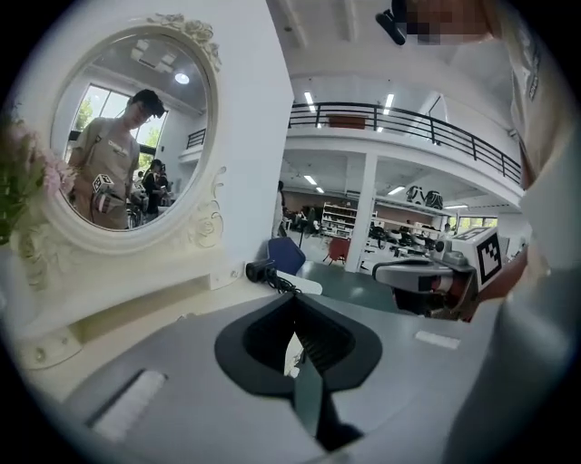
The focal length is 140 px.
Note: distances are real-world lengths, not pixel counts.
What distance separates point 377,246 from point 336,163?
2.221m

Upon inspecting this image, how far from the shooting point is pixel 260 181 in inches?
29.36

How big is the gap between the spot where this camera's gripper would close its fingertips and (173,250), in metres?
0.438

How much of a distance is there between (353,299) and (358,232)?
4.137 feet

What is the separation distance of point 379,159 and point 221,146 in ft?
9.478

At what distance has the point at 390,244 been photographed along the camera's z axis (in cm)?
233.3

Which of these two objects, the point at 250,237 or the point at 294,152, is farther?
the point at 294,152

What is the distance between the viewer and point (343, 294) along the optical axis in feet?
5.740

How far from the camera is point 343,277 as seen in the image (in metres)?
2.269

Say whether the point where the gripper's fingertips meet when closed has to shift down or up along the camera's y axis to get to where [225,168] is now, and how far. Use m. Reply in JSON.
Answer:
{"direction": "up", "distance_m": 0.286}

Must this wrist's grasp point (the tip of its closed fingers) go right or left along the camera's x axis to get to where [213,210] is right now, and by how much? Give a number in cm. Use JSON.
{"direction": "left", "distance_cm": 29.5}

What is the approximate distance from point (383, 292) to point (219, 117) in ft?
8.698

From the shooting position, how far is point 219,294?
1.248 feet

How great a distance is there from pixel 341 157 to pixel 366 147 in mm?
650

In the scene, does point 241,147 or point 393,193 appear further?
point 393,193

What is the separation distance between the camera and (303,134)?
2476 mm

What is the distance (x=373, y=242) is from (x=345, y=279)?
951mm

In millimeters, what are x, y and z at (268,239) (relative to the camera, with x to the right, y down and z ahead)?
(-187, 79, 1041)

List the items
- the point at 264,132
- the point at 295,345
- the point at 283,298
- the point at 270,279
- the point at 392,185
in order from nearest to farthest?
the point at 283,298, the point at 295,345, the point at 270,279, the point at 264,132, the point at 392,185

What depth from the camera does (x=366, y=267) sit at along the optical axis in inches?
106.56

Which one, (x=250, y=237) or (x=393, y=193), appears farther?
(x=393, y=193)

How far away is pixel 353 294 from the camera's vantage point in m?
1.766

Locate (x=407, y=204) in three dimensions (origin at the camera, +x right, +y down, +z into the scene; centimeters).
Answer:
(223.2, -49.2, 219.7)

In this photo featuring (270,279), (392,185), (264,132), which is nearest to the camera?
(270,279)

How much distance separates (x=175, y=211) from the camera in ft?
1.071

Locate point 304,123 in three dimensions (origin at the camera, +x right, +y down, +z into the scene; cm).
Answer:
(27.1, -239.5, 263.8)

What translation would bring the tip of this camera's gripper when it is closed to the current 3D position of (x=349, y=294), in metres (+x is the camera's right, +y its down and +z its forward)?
(0.808, 0.869, 1.653)
